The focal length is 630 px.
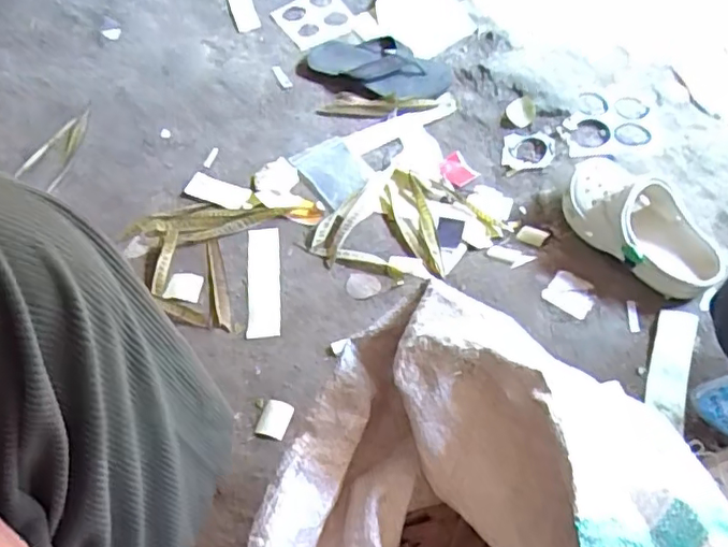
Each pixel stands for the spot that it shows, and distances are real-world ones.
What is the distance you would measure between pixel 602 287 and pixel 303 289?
39.7 cm

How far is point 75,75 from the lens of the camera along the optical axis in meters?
1.168

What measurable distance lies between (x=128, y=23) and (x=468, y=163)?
71.4 centimetres

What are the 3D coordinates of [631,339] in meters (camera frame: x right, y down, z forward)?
(0.326, 0.080, 0.762)

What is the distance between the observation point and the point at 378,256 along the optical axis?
0.897 meters

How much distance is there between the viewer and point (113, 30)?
3.895 ft

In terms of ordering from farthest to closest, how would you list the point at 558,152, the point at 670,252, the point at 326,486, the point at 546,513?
the point at 558,152 > the point at 670,252 > the point at 326,486 > the point at 546,513

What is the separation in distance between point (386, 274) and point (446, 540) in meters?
0.396

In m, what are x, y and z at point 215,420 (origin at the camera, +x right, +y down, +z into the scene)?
(-0.117, 0.116, 0.498)

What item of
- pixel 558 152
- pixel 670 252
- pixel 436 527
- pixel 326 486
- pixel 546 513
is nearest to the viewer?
pixel 546 513

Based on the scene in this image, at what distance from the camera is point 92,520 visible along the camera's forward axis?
334 millimetres

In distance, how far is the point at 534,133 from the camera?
3.285ft

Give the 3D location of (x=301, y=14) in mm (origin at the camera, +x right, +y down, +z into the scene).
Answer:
(-119, -492, 1210)

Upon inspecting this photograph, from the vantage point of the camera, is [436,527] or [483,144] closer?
[436,527]

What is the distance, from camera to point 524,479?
43.1cm

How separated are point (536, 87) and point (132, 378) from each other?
2.815ft

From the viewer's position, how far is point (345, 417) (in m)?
0.522

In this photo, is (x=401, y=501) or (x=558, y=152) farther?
(x=558, y=152)

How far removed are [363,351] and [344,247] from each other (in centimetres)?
37.0

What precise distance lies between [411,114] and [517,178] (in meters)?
0.209

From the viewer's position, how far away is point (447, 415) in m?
0.437

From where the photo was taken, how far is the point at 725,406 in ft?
2.214

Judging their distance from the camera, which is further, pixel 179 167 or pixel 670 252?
pixel 179 167
